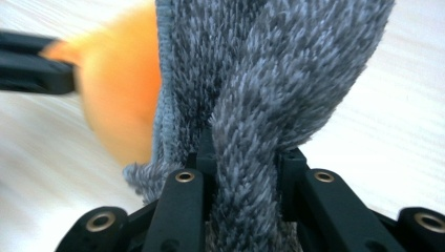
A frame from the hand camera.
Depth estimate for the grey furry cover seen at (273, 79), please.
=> The grey furry cover seen at (273, 79) sits about 2.6 inches away.
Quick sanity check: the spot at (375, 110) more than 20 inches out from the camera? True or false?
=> False
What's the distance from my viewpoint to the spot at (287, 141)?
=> Looks like 3.1 inches.
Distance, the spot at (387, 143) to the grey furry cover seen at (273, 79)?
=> Roughly 8.5 inches in a straight line.
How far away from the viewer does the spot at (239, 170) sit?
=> About 2.8 inches from the camera.
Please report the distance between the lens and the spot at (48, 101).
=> Roughly 9.9 inches.
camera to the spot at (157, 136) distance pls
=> Roughly 4.0 inches from the viewpoint.
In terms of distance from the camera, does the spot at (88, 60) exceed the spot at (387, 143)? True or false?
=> False
